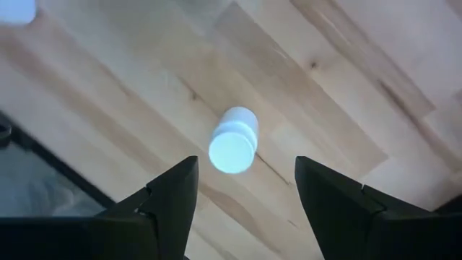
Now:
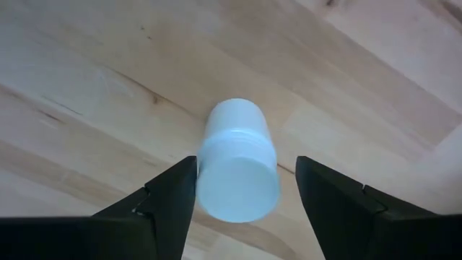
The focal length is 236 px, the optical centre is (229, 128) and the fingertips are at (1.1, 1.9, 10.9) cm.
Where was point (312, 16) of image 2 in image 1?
[301, 71]
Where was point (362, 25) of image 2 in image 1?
[331, 83]
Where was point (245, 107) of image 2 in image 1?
[248, 114]
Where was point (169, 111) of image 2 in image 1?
[200, 106]
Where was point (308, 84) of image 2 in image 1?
[291, 110]
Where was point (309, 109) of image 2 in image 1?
[288, 126]
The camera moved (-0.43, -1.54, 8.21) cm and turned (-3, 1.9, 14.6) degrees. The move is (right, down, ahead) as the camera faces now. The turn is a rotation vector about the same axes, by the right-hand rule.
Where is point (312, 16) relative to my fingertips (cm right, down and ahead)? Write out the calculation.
Match in image 1: (301, 71)
Lens distortion: small
With the camera's turn undone = (301, 71) rotated by (3, -1.9, -14.6) degrees = (275, 43)
Parallax in x = 275 − 312 = -37 px
Pixels from centre = 275 − 229 = 46 px
Depth = (focal length × move right − pixels from centre × move ahead) / parallax = (236 × (-0.43) − 46 × 8.21) / (-37) = (-101.48 − 377.66) / (-37) = -479.14 / (-37) = 12.9 cm
Right of the camera = (x − centre x) × depth / focal length = (312 − 229) × 12.9 / 236 = 4.5 cm
Down from the camera = (y − centre y) × depth / focal length = (16 − 128) × 12.9 / 236 = -6.1 cm
Offset = (right, down, depth) − fingertips = (4.5, -6.1, 12.9) − (1.1, 1.9, 10.9) = (3.4, -8.0, 2.0) cm
Between the fingers? no
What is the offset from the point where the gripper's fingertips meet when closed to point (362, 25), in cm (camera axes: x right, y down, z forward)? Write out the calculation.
Match in image 1: (331, 83)
Lens distortion: small
With the camera's turn undone = (331, 83) rotated by (3, -1.9, -14.6) degrees = (307, 47)
Parallax in x = 307 − 362 = -55 px
Pixels from centre = 307 − 229 = 78 px
Depth = (focal length × move right − pixels from centre × move ahead) / parallax = (236 × (-0.43) − 78 × 8.21) / (-55) = (-101.48 − 640.38) / (-55) = -741.86 / (-55) = 13.5 cm
Right of the camera = (x − centre x) × depth / focal length = (362 − 229) × 13.5 / 236 = 7.6 cm
Down from the camera = (y − centre y) × depth / focal length = (25 − 128) × 13.5 / 236 = -5.9 cm
Offset = (right, down, depth) − fingertips = (7.6, -5.9, 13.5) − (1.1, 1.9, 10.9) = (6.5, -7.8, 2.6) cm
Between the fingers? no
